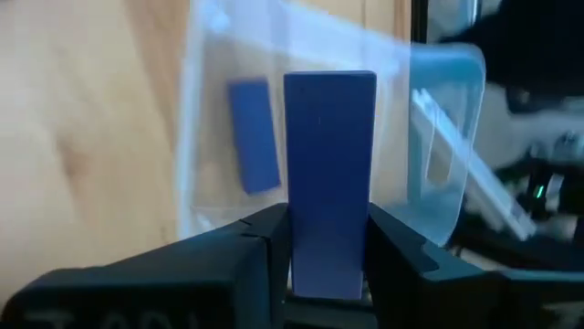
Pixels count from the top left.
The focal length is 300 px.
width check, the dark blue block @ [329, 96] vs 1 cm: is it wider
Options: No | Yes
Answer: Yes
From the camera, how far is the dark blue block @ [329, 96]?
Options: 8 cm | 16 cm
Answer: 8 cm
